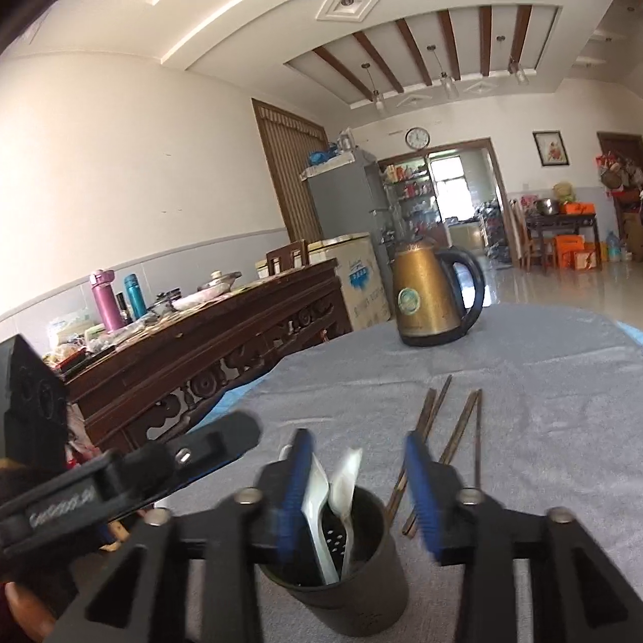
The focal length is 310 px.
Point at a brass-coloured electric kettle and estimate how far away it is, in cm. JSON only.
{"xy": [432, 315], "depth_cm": 59.8}
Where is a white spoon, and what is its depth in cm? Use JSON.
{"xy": [343, 484], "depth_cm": 15.4}
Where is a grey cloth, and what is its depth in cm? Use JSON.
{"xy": [590, 427], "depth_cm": 27.3}
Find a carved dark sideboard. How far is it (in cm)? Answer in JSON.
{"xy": [171, 373], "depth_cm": 51.1}
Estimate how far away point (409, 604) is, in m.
0.173
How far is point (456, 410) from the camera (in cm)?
39.2
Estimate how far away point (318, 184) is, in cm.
285.8
